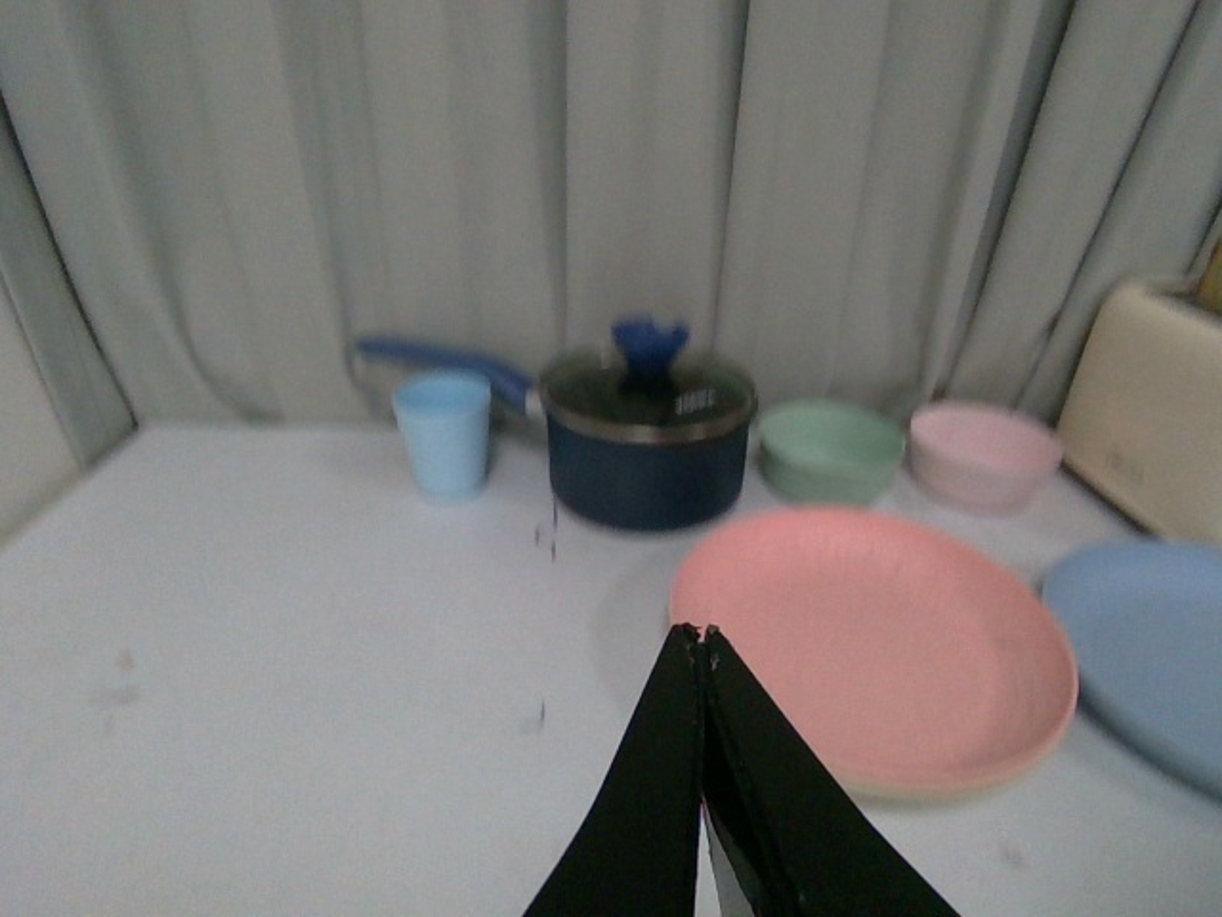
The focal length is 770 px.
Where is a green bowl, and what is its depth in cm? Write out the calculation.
Location: (829, 449)
Endpoints: (760, 451), (902, 451)
Apparent size = 902 - 760 = 142 px
Actual size ~ 11.6 cm
Depth = focal length * actual size / apparent size = 770 * 11.6 / 142 = 62.9 cm
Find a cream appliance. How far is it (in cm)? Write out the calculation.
Location: (1138, 428)
Endpoints: (1139, 283), (1139, 522)
Apparent size = 522 - 283 = 239 px
Actual size ~ 19.2 cm
Depth = focal length * actual size / apparent size = 770 * 19.2 / 239 = 61.9 cm
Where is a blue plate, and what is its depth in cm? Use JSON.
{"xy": [1135, 602], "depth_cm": 52.0}
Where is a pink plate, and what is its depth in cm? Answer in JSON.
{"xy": [913, 660], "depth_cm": 45.5}
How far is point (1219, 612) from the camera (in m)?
0.51
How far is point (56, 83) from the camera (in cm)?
52.7
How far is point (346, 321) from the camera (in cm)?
64.6
